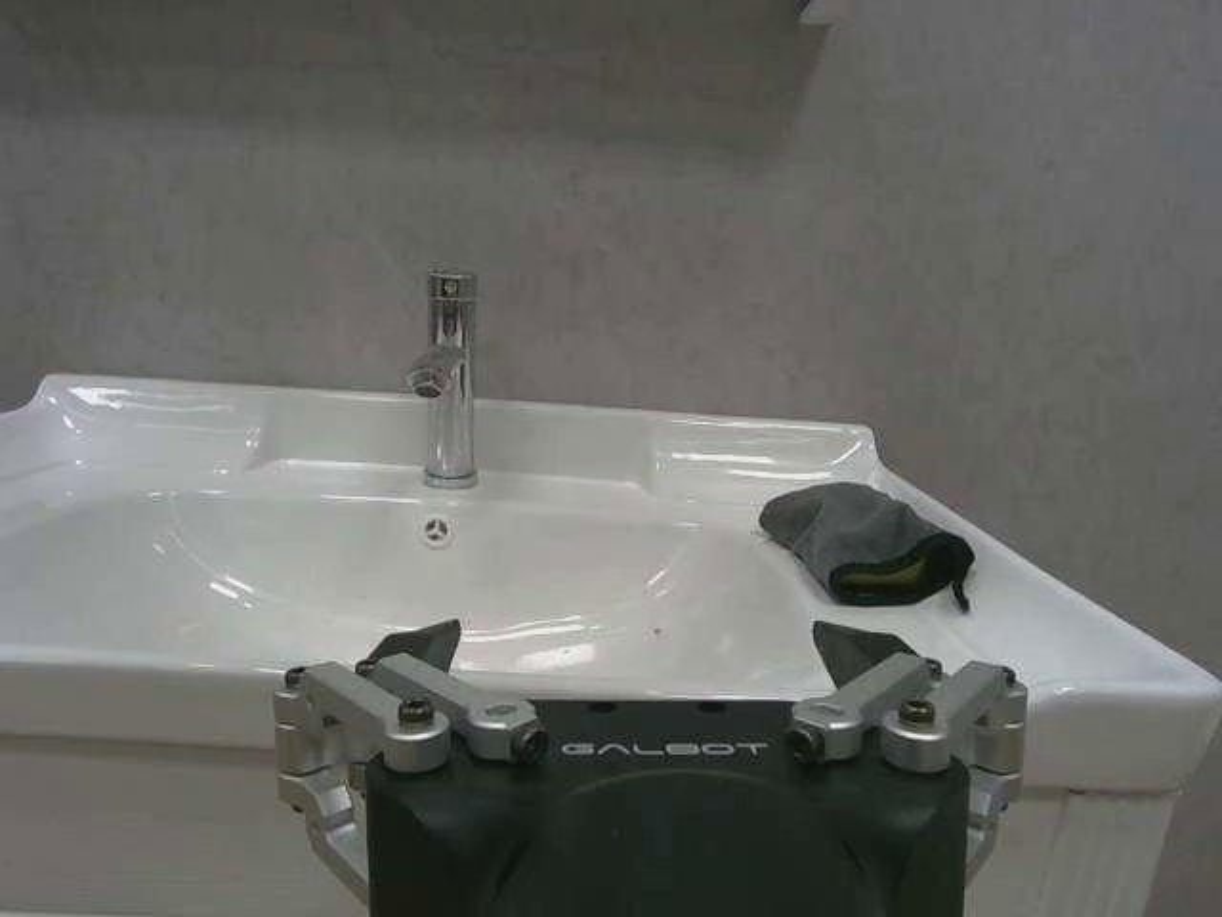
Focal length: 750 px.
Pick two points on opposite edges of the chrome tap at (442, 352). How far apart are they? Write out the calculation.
Actual span ≈ 19.2 cm
Endpoints: (442, 270), (442, 486)
Span in pixels = 486 − 270 = 216 px
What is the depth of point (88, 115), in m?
0.678
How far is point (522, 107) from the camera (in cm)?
68.2
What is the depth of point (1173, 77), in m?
0.687
